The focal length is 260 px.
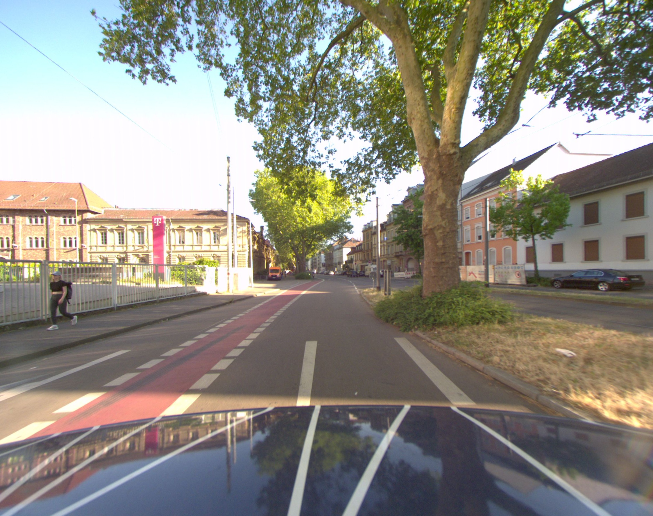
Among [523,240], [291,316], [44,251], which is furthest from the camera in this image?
[44,251]

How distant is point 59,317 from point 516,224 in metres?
33.0

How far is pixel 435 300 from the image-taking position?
7.05m

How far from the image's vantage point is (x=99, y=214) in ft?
138

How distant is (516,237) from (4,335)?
3435cm

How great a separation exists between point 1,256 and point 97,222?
558 inches

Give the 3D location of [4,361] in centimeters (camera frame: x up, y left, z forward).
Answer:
(-211, 657, 505)

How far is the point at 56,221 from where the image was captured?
3961cm

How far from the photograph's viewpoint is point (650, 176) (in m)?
19.7

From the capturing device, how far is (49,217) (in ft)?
130

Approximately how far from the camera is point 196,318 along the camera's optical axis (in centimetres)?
1054

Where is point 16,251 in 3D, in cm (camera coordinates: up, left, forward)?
(85, 4699, 3847)

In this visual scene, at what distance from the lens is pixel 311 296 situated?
1777 centimetres

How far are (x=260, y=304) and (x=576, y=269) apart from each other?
28.6 m

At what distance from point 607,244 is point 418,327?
1049 inches

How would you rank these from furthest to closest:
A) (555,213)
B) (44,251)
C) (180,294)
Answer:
(44,251) > (555,213) > (180,294)

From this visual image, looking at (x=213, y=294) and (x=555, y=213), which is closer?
(x=213, y=294)

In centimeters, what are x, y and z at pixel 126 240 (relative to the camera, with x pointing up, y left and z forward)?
(262, 3173, 4091)

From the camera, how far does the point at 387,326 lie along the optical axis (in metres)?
7.60

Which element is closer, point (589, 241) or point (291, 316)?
point (291, 316)

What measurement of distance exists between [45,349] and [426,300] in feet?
31.3

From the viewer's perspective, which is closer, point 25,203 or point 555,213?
point 555,213

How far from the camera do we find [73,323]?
7.68 meters
